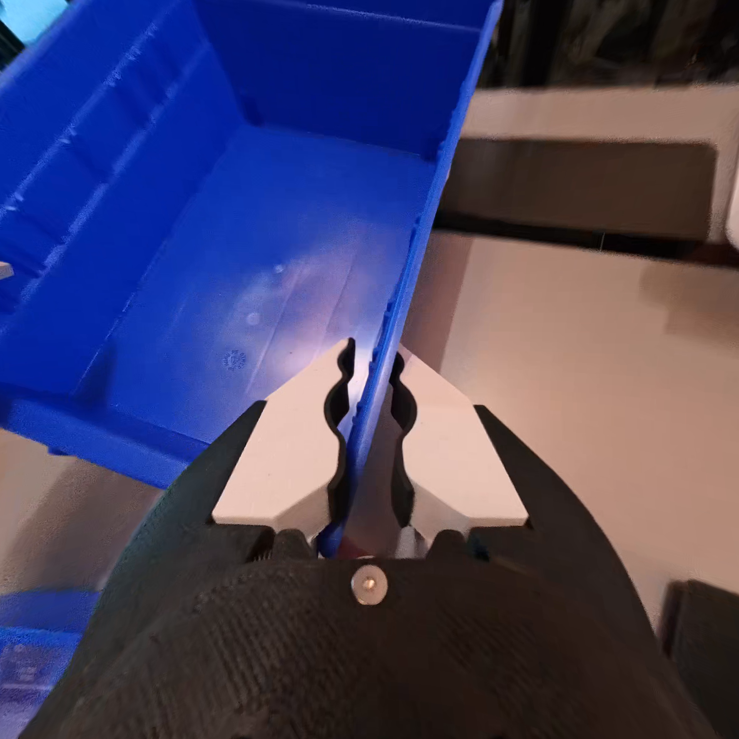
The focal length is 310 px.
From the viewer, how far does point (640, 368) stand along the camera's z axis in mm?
194

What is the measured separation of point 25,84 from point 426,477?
0.25 metres

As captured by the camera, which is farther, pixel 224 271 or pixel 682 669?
pixel 224 271

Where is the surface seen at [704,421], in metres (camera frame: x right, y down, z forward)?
(0.191, 0.030, 0.177)

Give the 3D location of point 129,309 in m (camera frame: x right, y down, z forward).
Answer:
(-0.170, -0.043, 0.220)

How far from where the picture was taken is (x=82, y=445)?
14.2 centimetres

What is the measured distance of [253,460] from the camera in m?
0.07

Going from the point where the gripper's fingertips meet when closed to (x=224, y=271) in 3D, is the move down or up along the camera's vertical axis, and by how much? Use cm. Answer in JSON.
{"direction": "up", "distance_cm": 5.7}

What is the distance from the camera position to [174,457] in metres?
0.14

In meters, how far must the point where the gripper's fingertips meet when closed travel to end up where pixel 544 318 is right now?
0.14

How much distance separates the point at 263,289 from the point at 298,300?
0.03m

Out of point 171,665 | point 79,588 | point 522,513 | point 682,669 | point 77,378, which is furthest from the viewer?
point 79,588

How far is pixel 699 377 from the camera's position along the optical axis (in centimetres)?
18.5

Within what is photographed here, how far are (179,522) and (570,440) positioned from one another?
20.5 cm

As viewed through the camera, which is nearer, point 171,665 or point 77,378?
point 171,665

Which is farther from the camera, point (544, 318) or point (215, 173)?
point (215, 173)

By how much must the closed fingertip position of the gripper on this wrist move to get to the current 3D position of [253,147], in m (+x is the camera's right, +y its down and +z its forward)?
(-0.096, -0.169, 0.104)

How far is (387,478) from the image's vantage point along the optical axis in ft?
0.68

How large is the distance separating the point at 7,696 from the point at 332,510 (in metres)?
0.33

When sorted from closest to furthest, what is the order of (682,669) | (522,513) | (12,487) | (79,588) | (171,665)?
1. (171,665)
2. (522,513)
3. (682,669)
4. (79,588)
5. (12,487)

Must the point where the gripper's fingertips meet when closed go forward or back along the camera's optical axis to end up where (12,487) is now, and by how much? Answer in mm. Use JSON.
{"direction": "forward", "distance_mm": 120}

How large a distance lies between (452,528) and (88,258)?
0.825ft

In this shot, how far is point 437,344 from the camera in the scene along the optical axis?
231mm

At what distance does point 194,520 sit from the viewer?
6.2 cm

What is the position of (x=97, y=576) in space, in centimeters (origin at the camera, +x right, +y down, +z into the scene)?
(-19.8, 15.1, 22.6)

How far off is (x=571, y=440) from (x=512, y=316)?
0.09 m

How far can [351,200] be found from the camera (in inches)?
9.35
